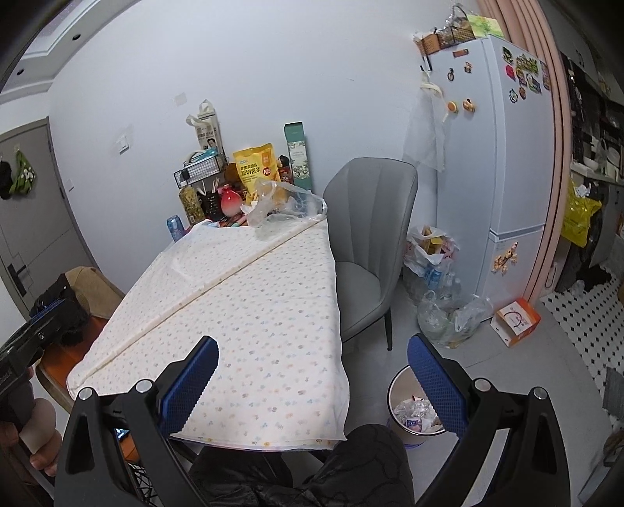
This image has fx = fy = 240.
[request] please estimate depth for the spot at (468,226)
A) 593 mm B) 1710 mm C) 1007 mm
[reply] C)
[request] please estimate depth for the spot at (365,131)
A) 683 mm B) 1076 mm
[reply] B)
[request] please estimate depth for the spot at (477,196)
A) 465 mm B) 873 mm
[reply] B)
[request] please estimate depth for the spot at (114,264)
A) 461 mm B) 2600 mm C) 820 mm D) 1460 mm
[reply] D)
[request] please estimate depth for the spot at (270,122)
A) 1038 mm B) 2046 mm C) 527 mm
[reply] A)
[request] please estimate depth for the spot at (400,156)
A) 5456 mm B) 2500 mm C) 1145 mm D) 11908 mm
[reply] C)
